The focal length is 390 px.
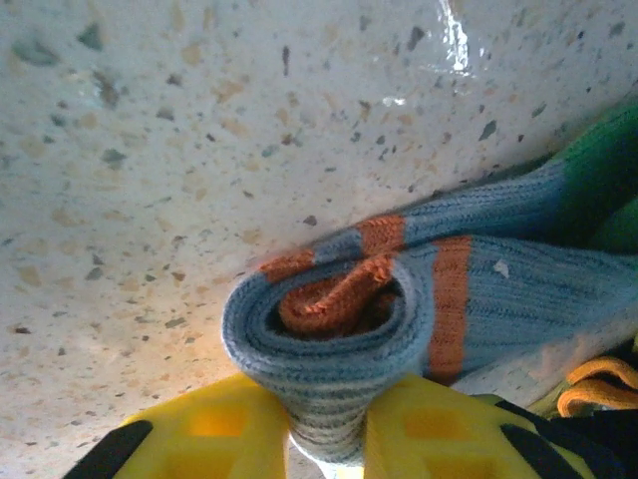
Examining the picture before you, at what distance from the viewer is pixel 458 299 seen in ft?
0.305

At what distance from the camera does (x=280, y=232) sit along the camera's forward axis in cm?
7.4

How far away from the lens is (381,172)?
7.4 cm

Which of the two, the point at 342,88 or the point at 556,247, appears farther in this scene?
the point at 556,247

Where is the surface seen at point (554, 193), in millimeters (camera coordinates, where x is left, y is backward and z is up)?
(-54, -87, 10)

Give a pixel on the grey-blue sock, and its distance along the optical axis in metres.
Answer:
[508, 289], 0.094 metres

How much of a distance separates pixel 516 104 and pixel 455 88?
1.7 centimetres

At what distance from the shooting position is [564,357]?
20.0 cm

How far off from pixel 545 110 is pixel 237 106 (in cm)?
6.4

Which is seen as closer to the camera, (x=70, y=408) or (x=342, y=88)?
(x=342, y=88)

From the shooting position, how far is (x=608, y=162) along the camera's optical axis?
87 millimetres

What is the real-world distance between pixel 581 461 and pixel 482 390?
8.3 centimetres

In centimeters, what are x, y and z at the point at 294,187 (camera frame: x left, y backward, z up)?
(0.4, -6.9, 0.9)

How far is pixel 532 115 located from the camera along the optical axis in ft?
0.258

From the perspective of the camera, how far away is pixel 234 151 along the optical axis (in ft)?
0.197

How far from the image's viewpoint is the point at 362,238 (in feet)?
0.261
